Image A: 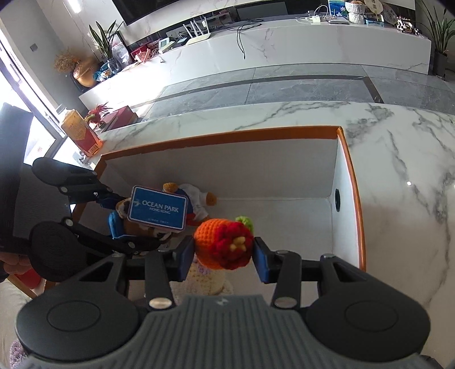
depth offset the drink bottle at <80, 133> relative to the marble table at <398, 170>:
24.3 cm
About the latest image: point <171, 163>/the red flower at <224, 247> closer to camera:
the red flower at <224, 247>
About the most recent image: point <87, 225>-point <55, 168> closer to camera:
point <55, 168>
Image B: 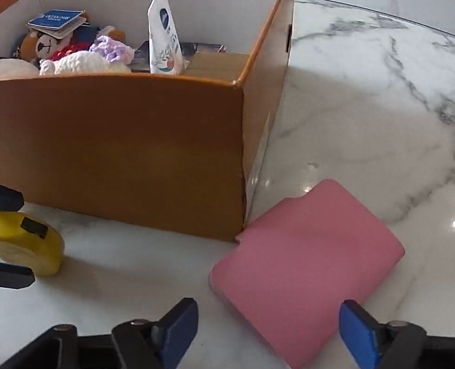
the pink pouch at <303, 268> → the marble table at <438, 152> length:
18.1 cm
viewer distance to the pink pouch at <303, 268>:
18.1 cm
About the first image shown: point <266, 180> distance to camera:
23.8 cm
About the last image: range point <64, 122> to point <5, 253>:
9.4 cm
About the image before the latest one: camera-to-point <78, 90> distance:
191.0 cm
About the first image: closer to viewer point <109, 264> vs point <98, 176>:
point <109, 264>
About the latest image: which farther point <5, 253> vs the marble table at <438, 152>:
the marble table at <438, 152>
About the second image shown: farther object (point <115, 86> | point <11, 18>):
point <11, 18>
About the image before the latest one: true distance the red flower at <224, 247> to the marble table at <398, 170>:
27.7 cm
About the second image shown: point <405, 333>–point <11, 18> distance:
42.4 cm
